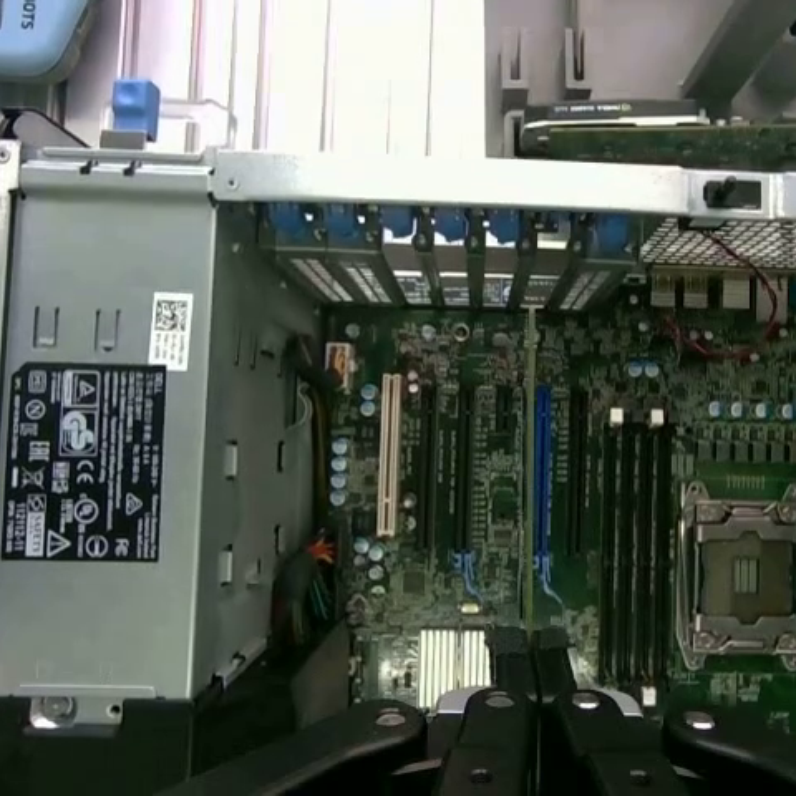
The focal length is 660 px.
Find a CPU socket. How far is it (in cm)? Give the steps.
Location: (750, 601)
Edges: (748, 653), (750, 500)
Size in the image = sqrt((750 - 748)^2 + (653 - 500)^2) = 153 px
Real size ≈ 8.3 cm
Depth = focal length * real size / size in the image = 660 * 8.3 / 153 = 35.8 cm
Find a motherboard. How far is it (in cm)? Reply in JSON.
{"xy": [624, 476], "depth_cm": 36.0}
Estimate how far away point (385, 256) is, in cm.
26.5
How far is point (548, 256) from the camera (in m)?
0.266
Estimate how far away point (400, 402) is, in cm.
35.1
